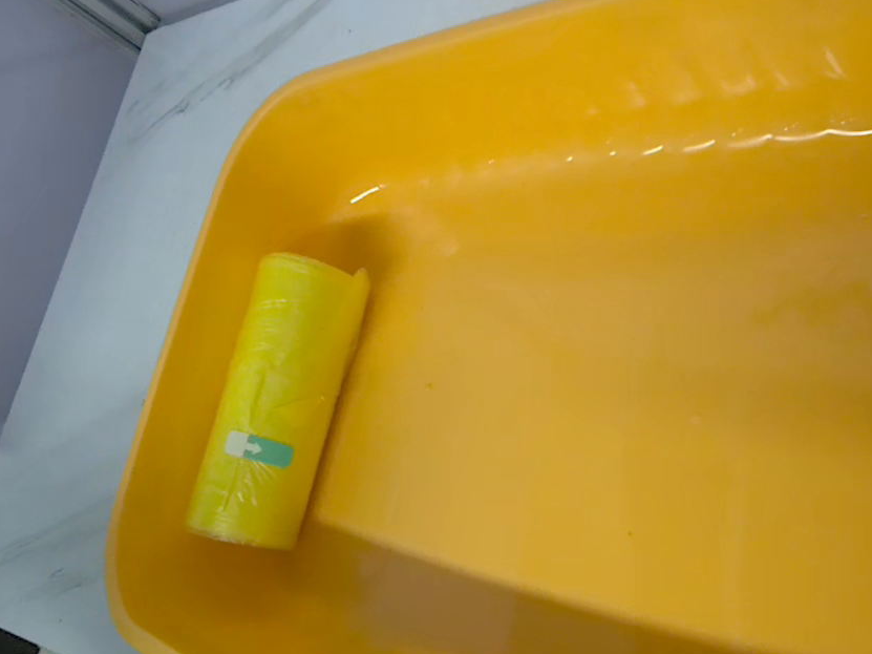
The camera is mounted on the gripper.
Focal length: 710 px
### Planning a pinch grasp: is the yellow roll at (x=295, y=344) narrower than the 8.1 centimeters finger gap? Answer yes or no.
yes

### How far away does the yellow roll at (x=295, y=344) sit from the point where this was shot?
About 13.2 inches.

